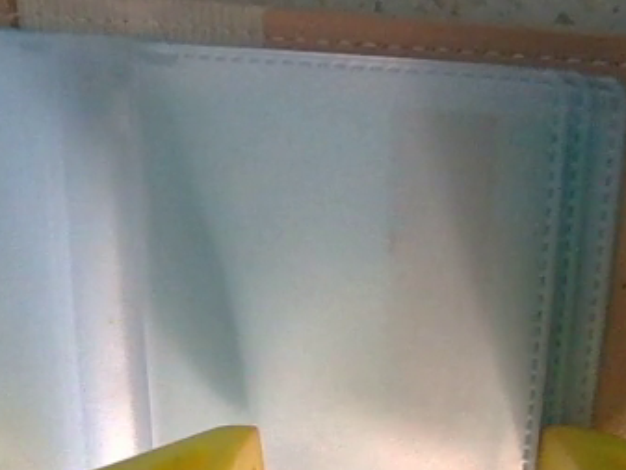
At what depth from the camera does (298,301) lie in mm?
105

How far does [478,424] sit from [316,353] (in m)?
0.03

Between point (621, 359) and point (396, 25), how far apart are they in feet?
0.17

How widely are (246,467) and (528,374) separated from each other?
0.121ft

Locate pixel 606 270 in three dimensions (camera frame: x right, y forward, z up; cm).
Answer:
(3.5, 8.5, -0.4)

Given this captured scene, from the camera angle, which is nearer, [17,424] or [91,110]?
[91,110]

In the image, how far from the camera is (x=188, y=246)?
0.11m

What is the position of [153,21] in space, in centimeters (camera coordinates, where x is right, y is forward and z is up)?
(-2.4, 11.0, 3.2)

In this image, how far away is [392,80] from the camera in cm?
9.1

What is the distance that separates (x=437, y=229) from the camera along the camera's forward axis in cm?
9.3

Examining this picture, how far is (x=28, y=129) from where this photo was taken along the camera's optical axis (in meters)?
0.12

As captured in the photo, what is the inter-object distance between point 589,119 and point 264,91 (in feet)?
0.14

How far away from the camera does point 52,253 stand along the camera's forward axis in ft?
0.42

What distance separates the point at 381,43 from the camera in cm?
9.2

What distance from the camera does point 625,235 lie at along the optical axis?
0.08m

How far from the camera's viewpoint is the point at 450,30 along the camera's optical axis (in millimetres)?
89

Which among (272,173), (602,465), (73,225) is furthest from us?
(73,225)

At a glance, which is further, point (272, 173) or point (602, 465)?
point (272, 173)

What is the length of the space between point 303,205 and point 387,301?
0.057 feet

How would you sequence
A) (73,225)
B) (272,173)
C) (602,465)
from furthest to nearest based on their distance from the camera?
(73,225) → (272,173) → (602,465)

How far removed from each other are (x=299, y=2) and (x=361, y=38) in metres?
0.01

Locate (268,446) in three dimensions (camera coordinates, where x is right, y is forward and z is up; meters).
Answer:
(-0.007, 0.115, -0.032)

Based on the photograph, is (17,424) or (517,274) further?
(17,424)
